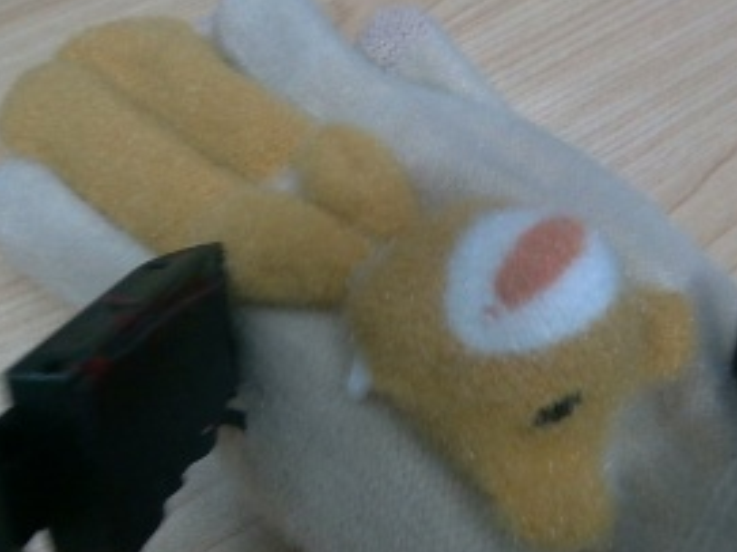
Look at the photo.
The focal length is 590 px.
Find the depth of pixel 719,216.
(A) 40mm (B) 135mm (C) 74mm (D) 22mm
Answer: (B) 135mm
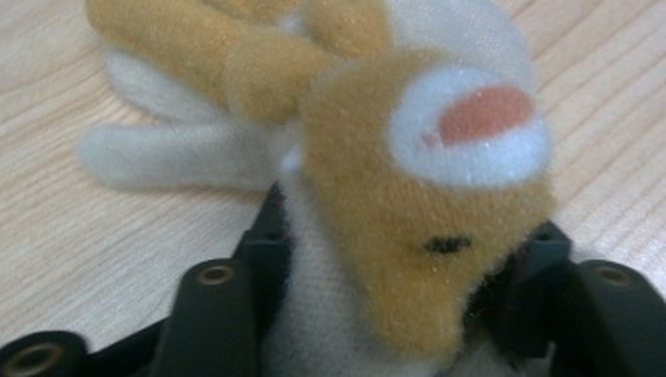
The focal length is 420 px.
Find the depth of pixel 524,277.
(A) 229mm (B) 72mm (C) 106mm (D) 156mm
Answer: (B) 72mm
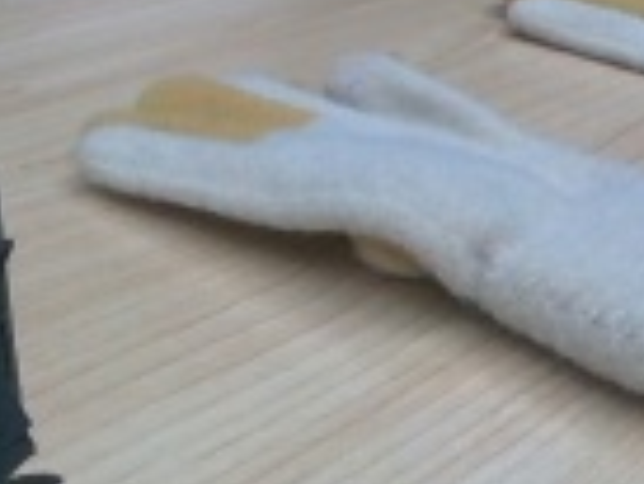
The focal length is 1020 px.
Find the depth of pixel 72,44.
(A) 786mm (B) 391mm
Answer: (B) 391mm
